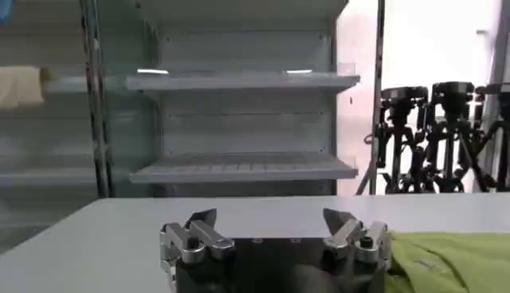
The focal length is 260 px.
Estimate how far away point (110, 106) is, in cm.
93.1
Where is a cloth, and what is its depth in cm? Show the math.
Pixel: (21, 79)
Opposite edges: (25, 66), (25, 106)
Span in the image = 106 - 66 = 40 px
Real span: about 14.8 cm
Distance = focal length * real span / span in the image = 260 * 14.8 / 40 = 96.2 cm
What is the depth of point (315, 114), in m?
1.374
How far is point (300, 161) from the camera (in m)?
1.197
